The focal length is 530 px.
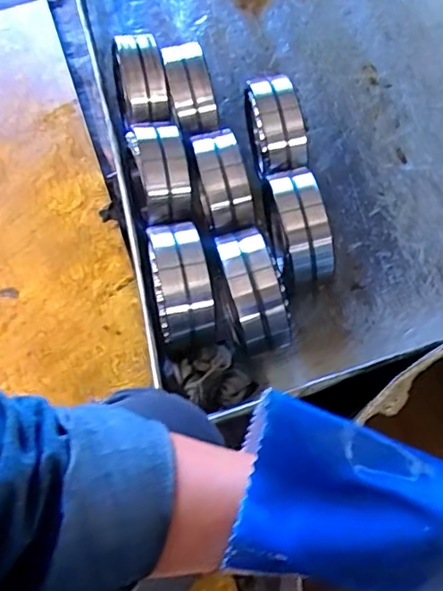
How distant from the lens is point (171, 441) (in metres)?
0.334

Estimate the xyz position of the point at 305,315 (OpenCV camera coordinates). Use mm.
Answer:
(124, 27, 775)

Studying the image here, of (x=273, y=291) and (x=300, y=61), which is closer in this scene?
(x=273, y=291)

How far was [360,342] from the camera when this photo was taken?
75.3 cm

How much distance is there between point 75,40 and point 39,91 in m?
0.204

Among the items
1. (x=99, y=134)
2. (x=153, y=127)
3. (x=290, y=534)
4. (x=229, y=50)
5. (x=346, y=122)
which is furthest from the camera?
(x=99, y=134)

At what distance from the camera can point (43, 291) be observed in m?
0.969

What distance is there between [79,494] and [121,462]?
26mm

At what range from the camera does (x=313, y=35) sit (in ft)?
3.155

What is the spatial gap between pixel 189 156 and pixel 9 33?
0.857 m

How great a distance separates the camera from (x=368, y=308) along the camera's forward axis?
77.2 cm

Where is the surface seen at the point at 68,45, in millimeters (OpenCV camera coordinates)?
(-373, -618, 1311)

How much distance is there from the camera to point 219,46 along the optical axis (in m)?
0.989

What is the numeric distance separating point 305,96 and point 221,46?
207mm

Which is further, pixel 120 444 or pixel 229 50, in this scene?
pixel 229 50

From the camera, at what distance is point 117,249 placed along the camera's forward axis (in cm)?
98.5

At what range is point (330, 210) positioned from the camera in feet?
2.780

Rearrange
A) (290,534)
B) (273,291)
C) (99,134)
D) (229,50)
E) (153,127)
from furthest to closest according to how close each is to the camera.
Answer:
1. (99,134)
2. (229,50)
3. (153,127)
4. (273,291)
5. (290,534)

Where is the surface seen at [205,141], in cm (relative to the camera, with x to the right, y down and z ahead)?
(-2.0, -21.6, 73.5)

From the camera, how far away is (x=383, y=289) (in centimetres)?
78.1

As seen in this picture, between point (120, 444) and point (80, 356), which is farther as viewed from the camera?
point (80, 356)

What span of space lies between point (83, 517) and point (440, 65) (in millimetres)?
920

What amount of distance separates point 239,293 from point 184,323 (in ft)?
0.251
